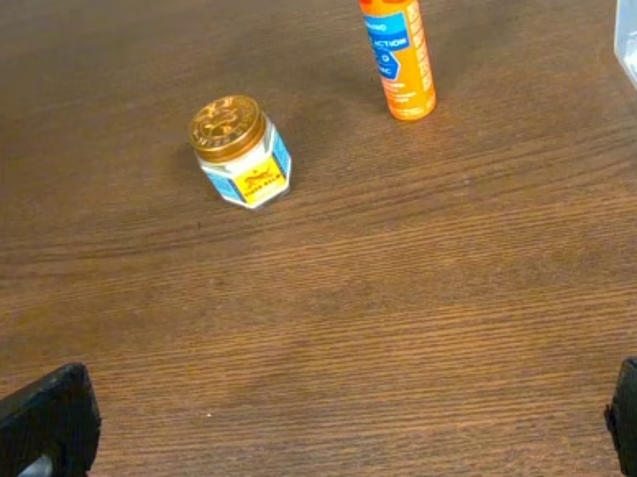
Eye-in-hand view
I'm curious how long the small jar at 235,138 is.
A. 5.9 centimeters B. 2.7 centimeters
A
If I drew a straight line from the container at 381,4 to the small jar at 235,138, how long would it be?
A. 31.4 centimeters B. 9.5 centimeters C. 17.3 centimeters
B
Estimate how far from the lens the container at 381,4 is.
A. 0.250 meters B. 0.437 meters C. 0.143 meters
A
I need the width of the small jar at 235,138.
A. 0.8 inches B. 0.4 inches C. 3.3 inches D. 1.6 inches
D
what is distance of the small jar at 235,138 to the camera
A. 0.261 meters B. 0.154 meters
A
